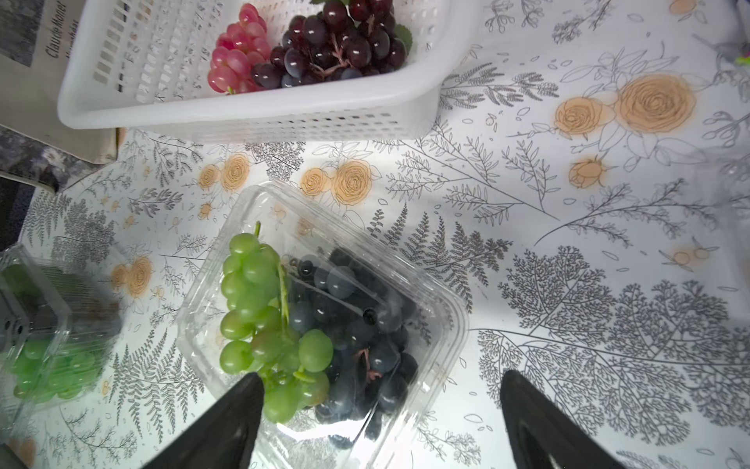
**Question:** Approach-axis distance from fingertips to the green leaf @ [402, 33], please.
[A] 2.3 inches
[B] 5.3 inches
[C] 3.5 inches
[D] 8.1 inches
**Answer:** D

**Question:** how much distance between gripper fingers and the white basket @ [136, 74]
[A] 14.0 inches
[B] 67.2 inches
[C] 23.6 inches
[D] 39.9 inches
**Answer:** A

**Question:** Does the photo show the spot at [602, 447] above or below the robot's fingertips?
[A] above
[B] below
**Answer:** B

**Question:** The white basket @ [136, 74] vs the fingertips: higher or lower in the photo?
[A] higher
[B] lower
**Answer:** A

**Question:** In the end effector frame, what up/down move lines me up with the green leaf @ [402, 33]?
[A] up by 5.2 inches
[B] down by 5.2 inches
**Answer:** A

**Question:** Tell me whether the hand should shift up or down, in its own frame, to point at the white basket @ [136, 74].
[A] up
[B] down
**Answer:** A

